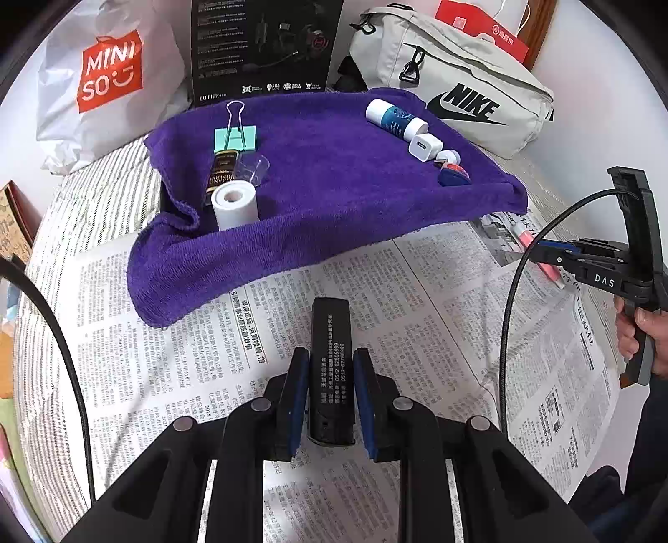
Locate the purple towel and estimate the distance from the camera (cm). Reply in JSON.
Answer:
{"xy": [334, 184], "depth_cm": 20.4}

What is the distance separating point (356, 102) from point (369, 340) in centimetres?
29.8

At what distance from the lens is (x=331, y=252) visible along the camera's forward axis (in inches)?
6.65

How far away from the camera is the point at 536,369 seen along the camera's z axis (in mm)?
146

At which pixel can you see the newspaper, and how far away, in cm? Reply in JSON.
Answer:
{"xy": [418, 309], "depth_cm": 16.3}

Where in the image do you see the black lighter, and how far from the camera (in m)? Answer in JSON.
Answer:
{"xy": [330, 368], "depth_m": 0.111}

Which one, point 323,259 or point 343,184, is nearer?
point 323,259

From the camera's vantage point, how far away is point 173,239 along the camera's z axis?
0.119 m

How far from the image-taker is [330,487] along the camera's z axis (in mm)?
100

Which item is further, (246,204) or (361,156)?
(361,156)

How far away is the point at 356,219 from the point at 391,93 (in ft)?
0.938

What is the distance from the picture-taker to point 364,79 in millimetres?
327

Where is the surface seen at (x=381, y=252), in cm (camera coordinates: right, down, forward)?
(3.7, -2.8, 18.2)

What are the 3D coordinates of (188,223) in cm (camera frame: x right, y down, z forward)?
(-8.9, -4.2, 13.9)

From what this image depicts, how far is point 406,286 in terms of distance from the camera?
171 mm

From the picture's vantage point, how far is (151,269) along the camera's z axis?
0.112 metres

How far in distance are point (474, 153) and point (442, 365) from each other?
25.9cm

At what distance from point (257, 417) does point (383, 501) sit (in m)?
0.090

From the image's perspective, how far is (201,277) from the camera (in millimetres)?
130

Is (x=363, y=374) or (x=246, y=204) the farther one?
(x=246, y=204)
